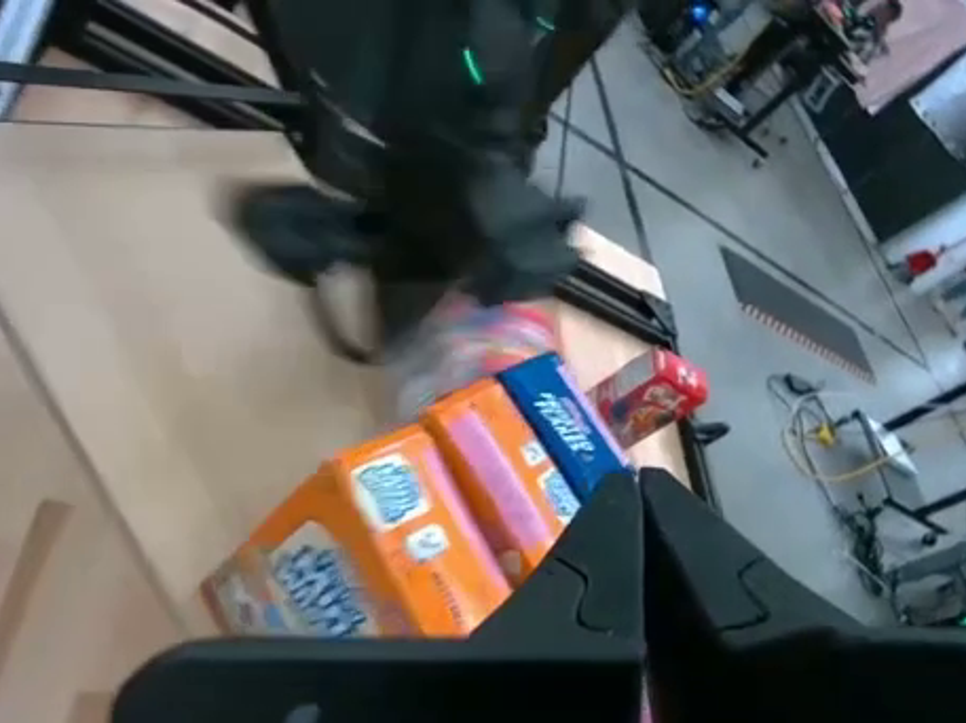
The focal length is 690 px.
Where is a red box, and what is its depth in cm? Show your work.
Location: (654, 390)
Edge pixels: (632, 363), (670, 424)
Size in pixels = √((670 - 632)² + (424 - 363)²) = 72 px
Physical size ≈ 7.7 cm
Distance = focal length · physical size / size in pixels = 690 · 7.7 / 72 = 73.8 cm
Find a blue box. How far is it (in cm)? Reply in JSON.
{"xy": [546, 394], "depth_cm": 29.8}
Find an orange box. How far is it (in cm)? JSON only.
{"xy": [364, 563], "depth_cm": 21.5}
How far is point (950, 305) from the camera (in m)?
4.588
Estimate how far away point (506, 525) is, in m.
0.249
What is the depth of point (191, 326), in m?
0.337
